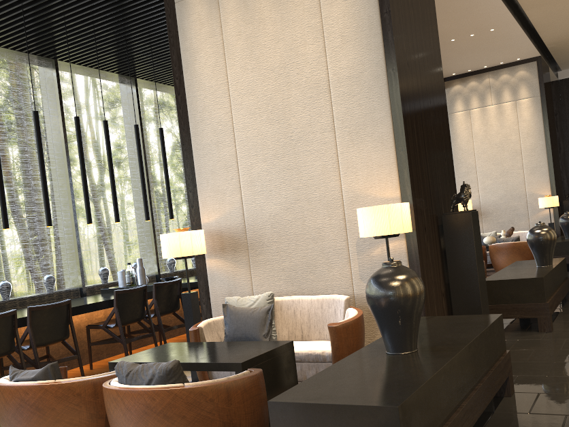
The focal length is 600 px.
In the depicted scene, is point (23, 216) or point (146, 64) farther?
point (23, 216)

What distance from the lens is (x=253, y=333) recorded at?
15.0ft

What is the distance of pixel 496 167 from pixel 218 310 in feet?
29.8

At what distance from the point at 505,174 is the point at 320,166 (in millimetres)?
8914

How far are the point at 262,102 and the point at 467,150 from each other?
8931 mm

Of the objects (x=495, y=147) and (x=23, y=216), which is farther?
(x=23, y=216)

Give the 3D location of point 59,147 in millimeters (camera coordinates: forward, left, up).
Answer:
(8492, 3102, 907)

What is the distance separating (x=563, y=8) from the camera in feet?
33.0

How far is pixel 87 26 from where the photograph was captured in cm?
739

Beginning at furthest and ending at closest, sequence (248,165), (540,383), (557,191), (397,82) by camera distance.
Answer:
(557,191), (248,165), (397,82), (540,383)

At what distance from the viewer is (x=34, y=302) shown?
7777mm

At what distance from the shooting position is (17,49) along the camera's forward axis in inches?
311

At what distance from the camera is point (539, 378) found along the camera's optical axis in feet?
13.2

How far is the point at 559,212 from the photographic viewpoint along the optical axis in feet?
39.9

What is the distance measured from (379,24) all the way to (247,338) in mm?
2574

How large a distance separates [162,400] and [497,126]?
11566 millimetres

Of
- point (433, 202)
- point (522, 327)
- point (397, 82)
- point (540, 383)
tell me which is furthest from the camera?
point (522, 327)

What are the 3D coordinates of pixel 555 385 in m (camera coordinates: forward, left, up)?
(3.84, -1.77, -1.13)

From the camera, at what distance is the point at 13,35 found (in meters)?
7.45

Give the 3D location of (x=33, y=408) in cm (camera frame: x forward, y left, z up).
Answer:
(305, 127, -98)

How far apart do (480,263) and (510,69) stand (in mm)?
8952

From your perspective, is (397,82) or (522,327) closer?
(397,82)

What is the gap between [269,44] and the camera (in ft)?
16.6
